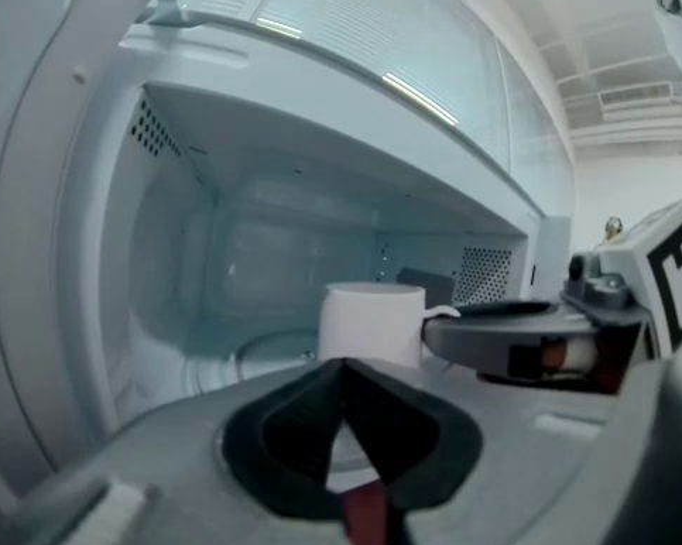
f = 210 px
Input: Which one is more in the foreground, the spot at (448, 98) or the spot at (490, 95)?
Options: the spot at (448, 98) | the spot at (490, 95)
Output: the spot at (448, 98)
Input: Hey, which is nearer the camera, the spot at (477, 134) or the spot at (408, 76)?
Options: the spot at (477, 134) | the spot at (408, 76)
Output: the spot at (408, 76)
Input: What distance separates the spot at (459, 359) from the camera?
Options: 35.8 centimeters | 11.6 centimeters | 6.6 centimeters | 20.4 centimeters
Output: 11.6 centimeters
Input: Determine the distance from the spot at (490, 95) to the spot at (408, 76).
Options: 134.0 centimeters | 62.5 centimeters | 91.5 centimeters
Output: 62.5 centimeters
Input: Distance of the spot at (494, 122) from the lens?
Options: 42.1 centimeters | 74.9 centimeters | 133.4 centimeters
Output: 74.9 centimeters
Input: distance camera the spot at (381, 65)
Options: 71.4 centimeters | 28.3 centimeters | 45.0 centimeters
Output: 45.0 centimeters
